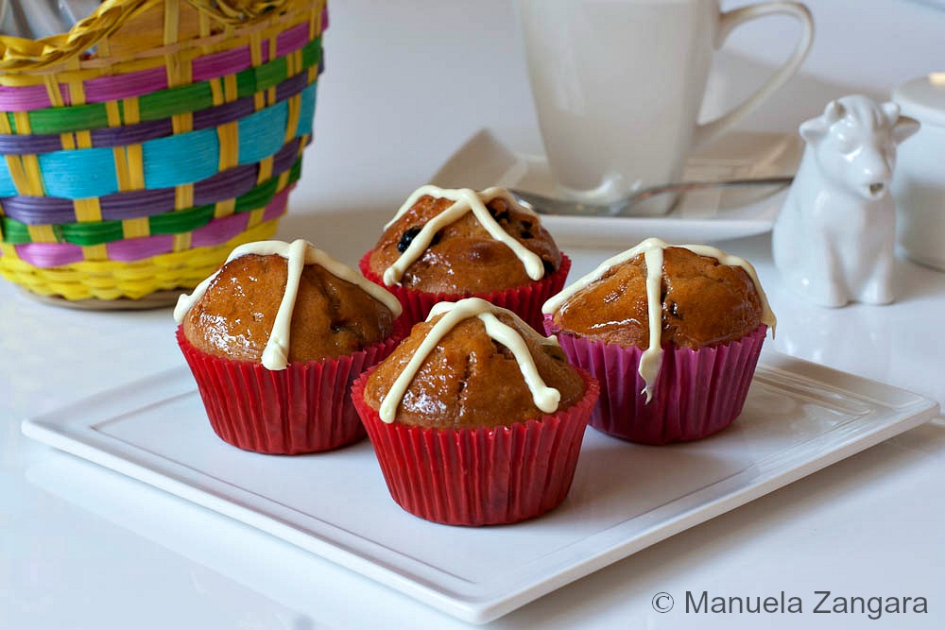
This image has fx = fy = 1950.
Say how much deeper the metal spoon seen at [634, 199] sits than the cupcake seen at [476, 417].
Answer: 0.248 meters
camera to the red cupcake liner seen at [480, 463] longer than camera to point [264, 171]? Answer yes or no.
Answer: no
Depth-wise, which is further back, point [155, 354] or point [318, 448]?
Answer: point [155, 354]
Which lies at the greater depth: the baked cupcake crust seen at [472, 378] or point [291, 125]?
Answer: point [291, 125]
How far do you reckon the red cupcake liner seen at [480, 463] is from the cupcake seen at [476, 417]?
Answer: 0.013 meters
